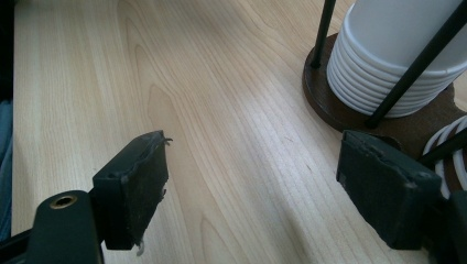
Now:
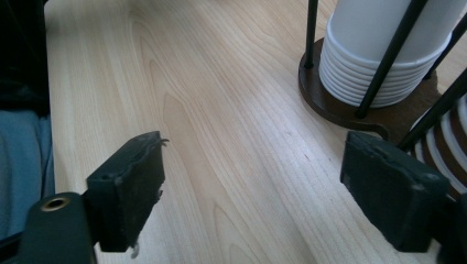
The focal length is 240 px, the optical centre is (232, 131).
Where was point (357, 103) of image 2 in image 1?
[369, 112]
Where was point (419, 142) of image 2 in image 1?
[440, 162]
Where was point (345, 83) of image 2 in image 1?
[358, 88]
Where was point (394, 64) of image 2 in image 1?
[424, 72]
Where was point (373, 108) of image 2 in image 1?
[386, 118]
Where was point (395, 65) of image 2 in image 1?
[425, 73]
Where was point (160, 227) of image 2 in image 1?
hidden
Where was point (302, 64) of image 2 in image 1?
[308, 62]
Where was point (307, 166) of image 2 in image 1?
[309, 179]
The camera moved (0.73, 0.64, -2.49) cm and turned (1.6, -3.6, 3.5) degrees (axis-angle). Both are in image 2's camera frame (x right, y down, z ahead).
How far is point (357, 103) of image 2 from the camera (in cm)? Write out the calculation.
In image 1: (369, 112)
Lens distortion: small
Without the rotation = (369, 112) rotated by (-1.6, 3.6, -3.5) degrees = (388, 109)
Shift in x = 388 - 357 = 31 px
Pixels from centre = 388 - 232 = 156 px
Depth = (focal length * move right - pixels from centre * move ahead) / shift = (240 * 0.73 - 156 * (-2.49)) / 31 = (175.2 - (-388.44)) / 31 = 563.64 / 31 = 18.2 cm
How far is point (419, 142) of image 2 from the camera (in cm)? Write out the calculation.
In image 1: (440, 162)
Lens distortion: small
Without the rotation = (440, 162) rotated by (-1.6, 3.6, -3.5) degrees = (471, 157)
Shift in x = 471 - 419 = 52 px
Pixels from centre = 471 - 232 = 239 px
Depth = (focal length * move right - pixels from centre * move ahead) / shift = (240 * 0.73 - 239 * (-2.49)) / 52 = (175.2 - (-595.11)) / 52 = 770.31 / 52 = 14.8 cm
